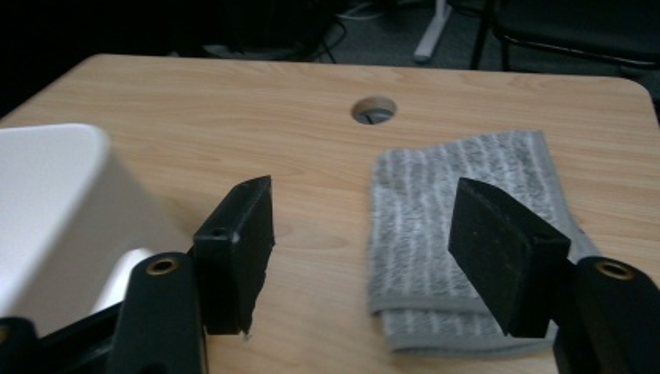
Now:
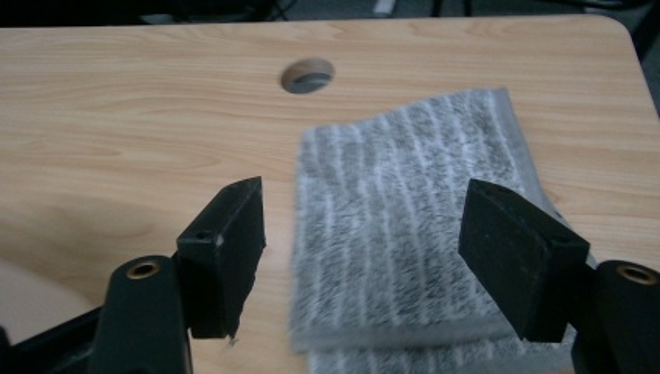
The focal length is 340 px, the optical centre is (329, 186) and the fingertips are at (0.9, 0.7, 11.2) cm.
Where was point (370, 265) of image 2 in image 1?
[431, 254]
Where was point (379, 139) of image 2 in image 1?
[438, 163]
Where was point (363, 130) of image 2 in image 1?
[427, 155]
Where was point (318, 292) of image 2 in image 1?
[391, 270]
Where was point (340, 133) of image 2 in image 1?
[410, 155]
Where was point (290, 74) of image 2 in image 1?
[359, 107]
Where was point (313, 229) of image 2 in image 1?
[386, 226]
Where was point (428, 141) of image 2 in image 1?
[479, 167]
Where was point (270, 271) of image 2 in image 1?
[344, 257]
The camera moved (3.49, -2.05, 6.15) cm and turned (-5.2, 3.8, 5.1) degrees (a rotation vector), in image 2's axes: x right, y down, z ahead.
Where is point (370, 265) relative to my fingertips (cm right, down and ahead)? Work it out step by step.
Same point in image 1: (431, 254)
Lens distortion: small
Corrected for the turn = (431, 254) rotated by (5.2, -3.8, -5.1) degrees = (410, 213)
Shift in y = 213 - 265 = -52 px
Pixels from centre = 213 - 186 = 27 px
Depth = (focal length × move down - pixels from centre × move ahead) / shift = (340 × (-2.05) - 27 × 6.15) / (-52) = (-697 - 166.05) / (-52) = -863.05 / (-52) = 16.6 cm
Right of the camera = (x - centre x) × depth / focal length = (370 - 329) × 16.6 / 340 = 2.0 cm
Down from the camera = (y - centre y) × depth / focal length = (265 - 186) × 16.6 / 340 = 3.9 cm
From the fingertips = (right, down, depth) - fingertips = (2.0, 3.9, 16.6) - (0.9, 0.7, 11.2) = (1.1, 3.2, 5.4) cm
Is that point where the fingertips would close? no
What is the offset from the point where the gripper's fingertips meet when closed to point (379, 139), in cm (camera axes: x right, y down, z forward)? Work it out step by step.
Same point in image 1: (438, 163)
Lens distortion: small
Corrected for the turn = (438, 163) rotated by (5.2, -3.8, -5.1) degrees = (411, 124)
Shift in x = 411 - 379 = 32 px
Pixels from centre = 411 - 329 = 82 px
Depth = (focal length × move right - pixels from centre × move ahead) / shift = (340 × 3.49 - 82 × 6.15) / 32 = (1186.6 - 504.3) / 32 = 682.3 / 32 = 21.3 cm
Right of the camera = (x - centre x) × depth / focal length = (379 - 329) × 21.3 / 340 = 3.1 cm
Down from the camera = (y - centre y) × depth / focal length = (139 - 186) × 21.3 / 340 = -2.9 cm
From the fingertips = (right, down, depth) - fingertips = (3.1, -2.9, 21.3) - (0.9, 0.7, 11.2) = (2.2, -3.6, 10.1) cm
Is that point where the fingertips would close? no
